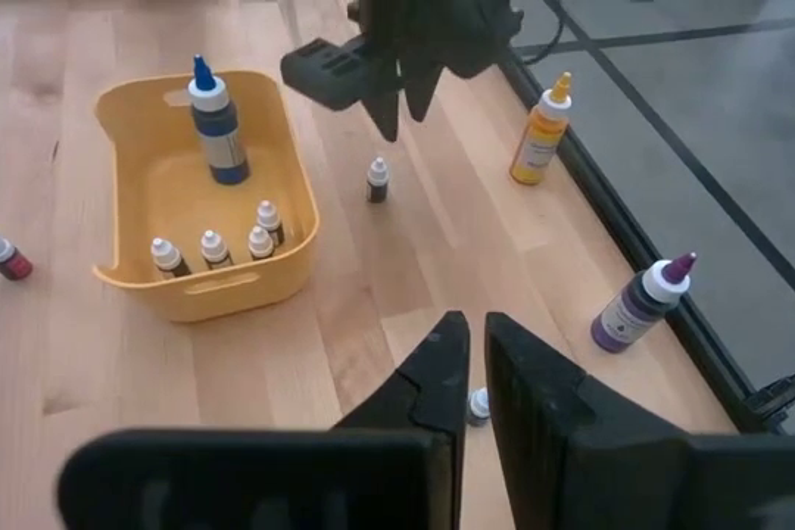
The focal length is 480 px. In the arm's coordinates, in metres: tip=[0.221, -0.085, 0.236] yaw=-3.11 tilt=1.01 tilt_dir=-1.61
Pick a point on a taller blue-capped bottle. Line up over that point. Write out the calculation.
Taller blue-capped bottle: pixel (220, 124)
Going straight down, the gripper lands at: (397, 523)
Error right in the picture ~ -0.162 m
Error up in the picture ~ 0.271 m
Picture right, in the arm's axes = (cos(yaw), sin(yaw)) = (cos(-3.11), sin(-3.11)) = (-1.000, -0.032)
Picture up, in the arm's axes = (-sin(yaw), cos(yaw)) = (0.032, -1.000)
Move = error right * picture right + error up * picture up = -0.162 * (-1.000, -0.032) + 0.271 * (0.032, -1.000) = (0.171, -0.266) m
Goal = tip + move = (0.221, -0.085) + (0.171, -0.266) = (0.392, -0.351) m
Distance to move = sqrt(0.171**2 + (-0.266)**2) = 0.316 m
Lined up to begin with (within 0.02 m)? 0.316 >= 0.02, so no
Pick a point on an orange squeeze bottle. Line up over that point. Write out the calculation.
Orange squeeze bottle: pixel (543, 134)
Going straight down, the gripper lands at: (397, 523)
Error right in the picture ~ 0.116 m
Error up in the picture ~ 0.310 m
Picture right, in the arm's axes = (cos(yaw), sin(yaw)) = (cos(-3.11), sin(-3.11)) = (-1.000, -0.032)
Picture up, in the arm's axes = (-sin(yaw), cos(yaw)) = (0.032, -1.000)
Move = error right * picture right + error up * picture up = 0.116 * (-1.000, -0.032) + 0.310 * (0.032, -1.000) = (-0.106, -0.314) m
Goal = tip + move = (0.221, -0.085) + (-0.106, -0.314) = (0.115, -0.399) m
Distance to move = sqrt((-0.106)**2 + (-0.314)**2) = 0.331 m
Lined up to begin with (within 0.02 m)? 0.331 >= 0.02, so no
